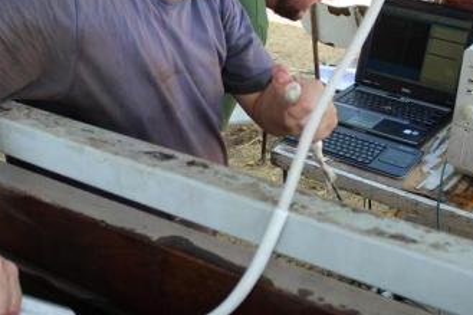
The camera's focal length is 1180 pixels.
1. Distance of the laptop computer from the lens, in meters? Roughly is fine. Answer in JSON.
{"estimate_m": 2.9}
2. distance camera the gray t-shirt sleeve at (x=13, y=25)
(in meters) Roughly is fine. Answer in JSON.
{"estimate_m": 1.7}
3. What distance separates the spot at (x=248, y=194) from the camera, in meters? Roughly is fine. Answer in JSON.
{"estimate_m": 1.5}
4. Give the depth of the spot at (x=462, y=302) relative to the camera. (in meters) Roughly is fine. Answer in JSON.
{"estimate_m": 1.4}
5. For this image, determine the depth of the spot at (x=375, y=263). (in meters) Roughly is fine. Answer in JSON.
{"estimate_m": 1.4}
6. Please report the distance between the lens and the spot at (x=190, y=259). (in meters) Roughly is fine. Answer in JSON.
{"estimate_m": 1.5}
